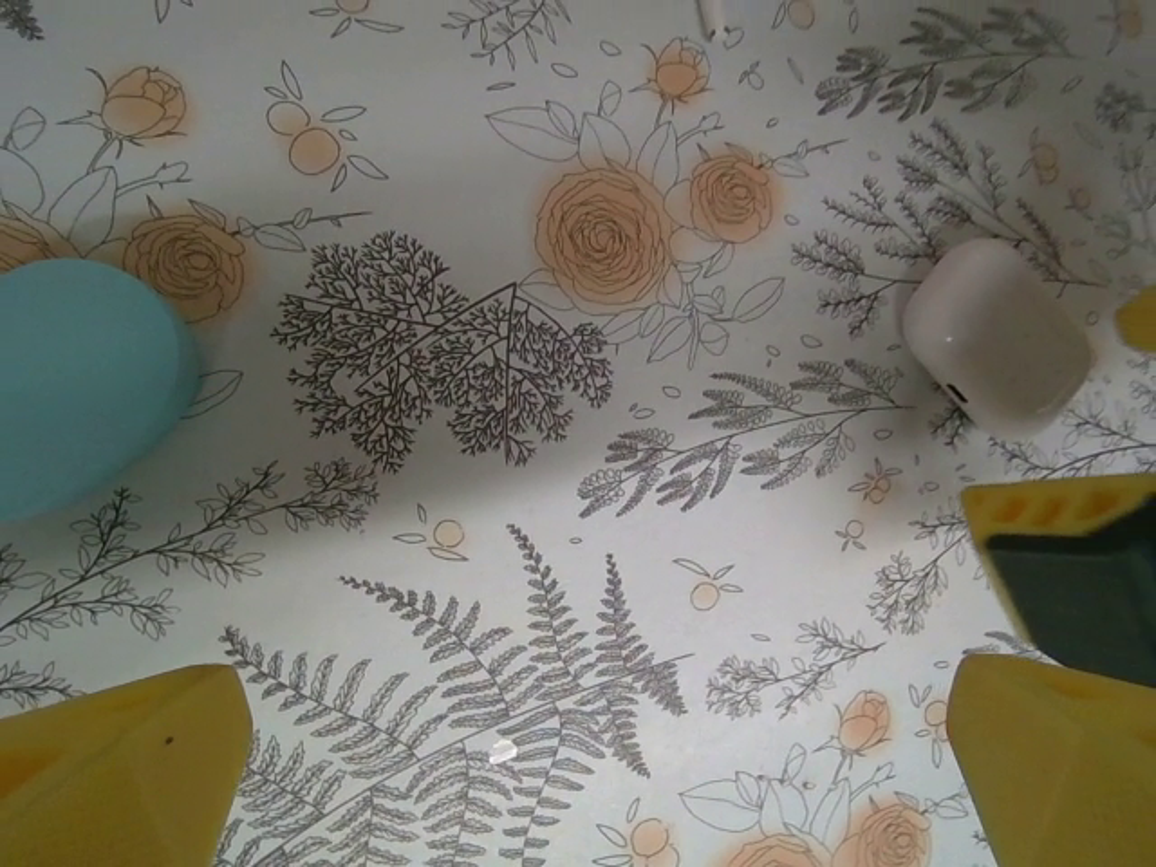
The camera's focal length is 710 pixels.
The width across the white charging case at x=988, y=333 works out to 2 in.
